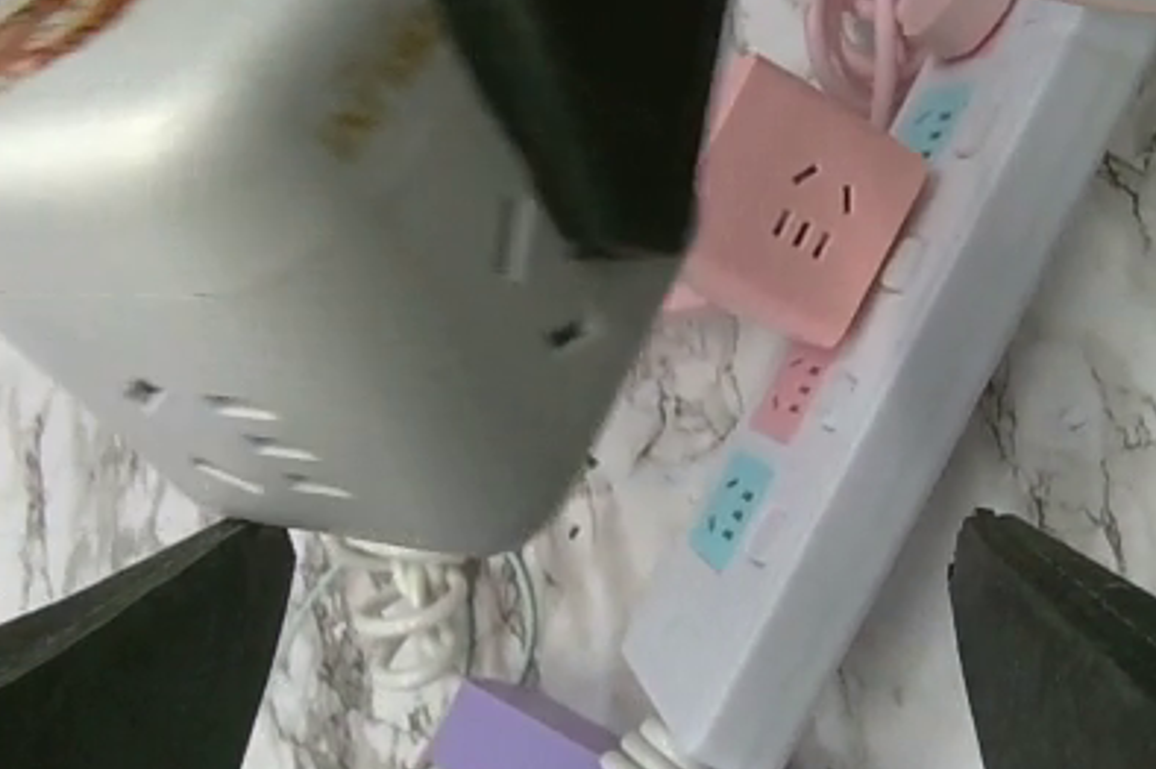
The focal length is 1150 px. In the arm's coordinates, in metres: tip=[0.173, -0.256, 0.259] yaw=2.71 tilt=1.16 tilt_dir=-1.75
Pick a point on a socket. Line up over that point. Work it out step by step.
Socket: at (732, 650)
Going straight down, the gripper lands at: (621, 546)
Error right in the picture ≈ -0.065 m (measured parallel to the ground, though from here the point appears right of the landing spot)
Error up in the picture ≈ -0.012 m
Picture right, in the arm's axes = (cos(yaw), sin(yaw)) = (cos(2.71), sin(2.71)) = (-0.908, 0.418)
Picture up, in the arm's axes = (-sin(yaw), cos(yaw)) = (-0.418, -0.908)
Move = error right * picture right + error up * picture up = -0.065 * (-0.908, 0.418) + (-0.012) * (-0.418, -0.908) = (0.064, -0.016) m
Target = tip + move = (0.173, -0.256) + (0.064, -0.016) = (0.237, -0.272) m
Distance to move = sqrt(0.064^2 + (-0.016)^2) = 0.066 m
Lined up already (within 0.02 m)? 0.066 >= 0.02, so no
